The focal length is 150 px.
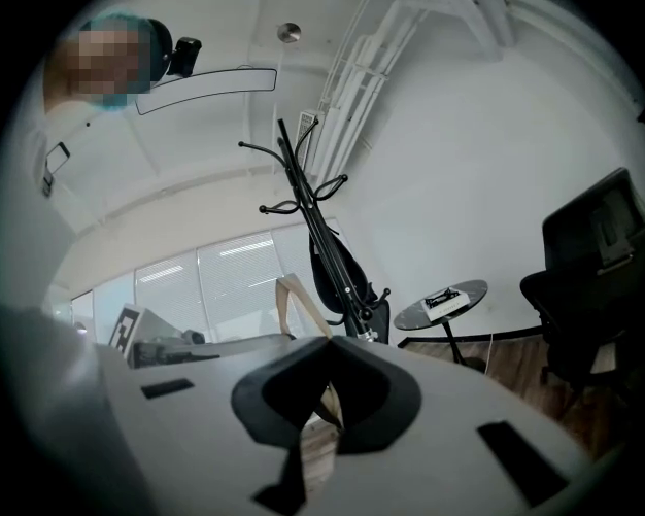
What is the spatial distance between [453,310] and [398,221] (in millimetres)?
1312

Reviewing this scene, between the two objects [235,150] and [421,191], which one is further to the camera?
[235,150]

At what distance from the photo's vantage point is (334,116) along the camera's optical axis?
1410 mm

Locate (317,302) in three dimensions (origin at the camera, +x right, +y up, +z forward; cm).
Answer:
(-6.1, -56.9, 195.0)

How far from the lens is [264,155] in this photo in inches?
84.93

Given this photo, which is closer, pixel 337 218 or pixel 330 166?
pixel 330 166

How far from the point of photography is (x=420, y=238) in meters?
1.533

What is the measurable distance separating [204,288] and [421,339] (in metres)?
3.008

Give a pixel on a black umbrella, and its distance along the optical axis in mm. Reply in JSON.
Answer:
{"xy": [340, 270], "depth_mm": 374}

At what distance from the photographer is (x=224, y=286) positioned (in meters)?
1.739

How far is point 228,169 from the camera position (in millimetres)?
2138

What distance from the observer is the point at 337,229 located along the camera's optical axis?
8.195 ft

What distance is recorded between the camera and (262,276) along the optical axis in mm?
1900

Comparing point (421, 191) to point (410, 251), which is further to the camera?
point (410, 251)

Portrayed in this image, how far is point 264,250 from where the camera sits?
2.032 meters

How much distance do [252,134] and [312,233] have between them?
2389 millimetres

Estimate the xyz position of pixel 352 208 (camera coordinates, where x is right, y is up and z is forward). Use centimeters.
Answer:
(50.5, 83.0, 250.3)

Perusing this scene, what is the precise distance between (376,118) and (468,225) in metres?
1.667
